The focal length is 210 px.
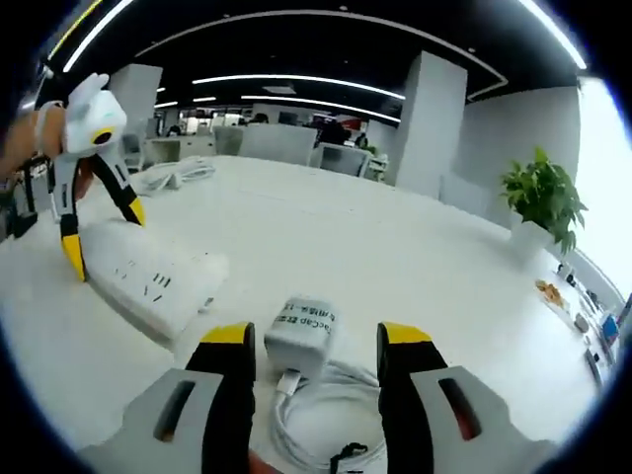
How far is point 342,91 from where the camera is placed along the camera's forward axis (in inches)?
156.04

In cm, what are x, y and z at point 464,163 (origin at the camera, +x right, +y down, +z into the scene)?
(206.0, -101.7, 223.4)

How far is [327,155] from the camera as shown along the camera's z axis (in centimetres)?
157.2

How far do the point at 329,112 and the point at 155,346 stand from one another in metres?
5.233

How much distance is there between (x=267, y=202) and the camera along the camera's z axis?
379 millimetres

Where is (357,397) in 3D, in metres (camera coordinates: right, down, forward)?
(0.025, 0.098, 0.097)

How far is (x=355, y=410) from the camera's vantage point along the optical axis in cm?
8.9

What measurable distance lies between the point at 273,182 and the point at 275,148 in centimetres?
68.9

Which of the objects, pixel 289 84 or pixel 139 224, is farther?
pixel 289 84

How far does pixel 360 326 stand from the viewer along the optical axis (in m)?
0.155

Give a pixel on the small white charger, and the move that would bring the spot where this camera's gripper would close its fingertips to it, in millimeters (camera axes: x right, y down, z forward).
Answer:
[301,336], offset (-19, -5, -31)

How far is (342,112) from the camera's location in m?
4.319

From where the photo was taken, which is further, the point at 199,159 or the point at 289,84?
the point at 289,84

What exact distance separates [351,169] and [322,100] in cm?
370.1

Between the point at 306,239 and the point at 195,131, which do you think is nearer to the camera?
the point at 306,239

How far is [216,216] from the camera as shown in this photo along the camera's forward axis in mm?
290

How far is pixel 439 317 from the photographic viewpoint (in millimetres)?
172

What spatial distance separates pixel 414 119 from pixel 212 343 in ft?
8.553
